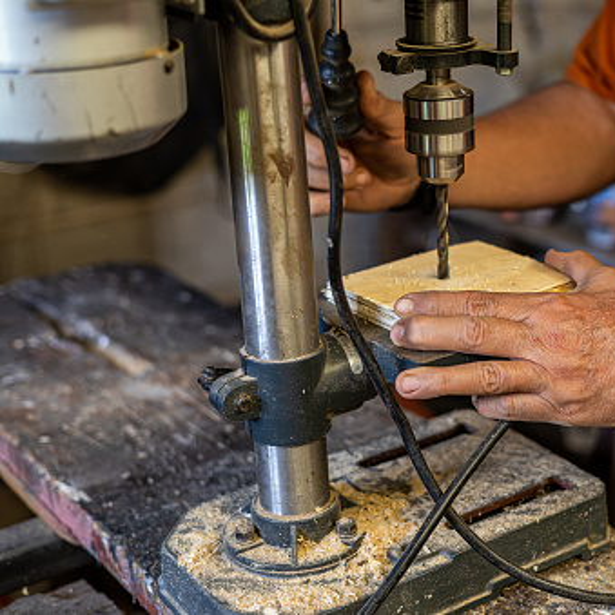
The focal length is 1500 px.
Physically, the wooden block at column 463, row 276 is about 0.16 m in length.
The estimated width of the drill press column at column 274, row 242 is 0.04 m.
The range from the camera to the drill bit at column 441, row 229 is 0.96 m.
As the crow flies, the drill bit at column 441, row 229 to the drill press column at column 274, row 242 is 0.14 m.
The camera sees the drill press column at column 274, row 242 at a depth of 0.86 m.
